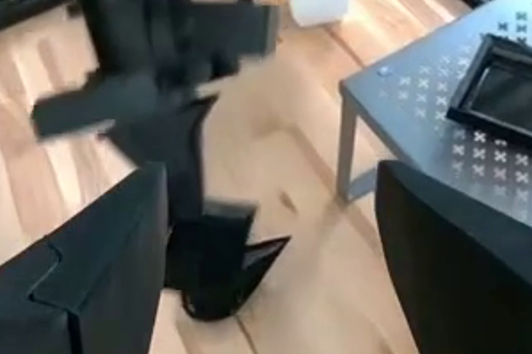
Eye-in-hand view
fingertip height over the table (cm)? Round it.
The tips are 35 centimetres up.
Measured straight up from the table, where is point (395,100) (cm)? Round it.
It's 15 centimetres up.
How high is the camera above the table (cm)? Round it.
It's 45 centimetres up.
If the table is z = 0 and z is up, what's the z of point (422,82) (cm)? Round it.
Its height is 15 centimetres.
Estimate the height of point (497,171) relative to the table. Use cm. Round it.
Its height is 15 centimetres.
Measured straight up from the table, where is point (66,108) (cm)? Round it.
It's 25 centimetres up.
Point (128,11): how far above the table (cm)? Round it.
Its height is 24 centimetres.
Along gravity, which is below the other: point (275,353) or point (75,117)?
Point (275,353) is lower.
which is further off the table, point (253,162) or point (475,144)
Point (475,144) is higher.
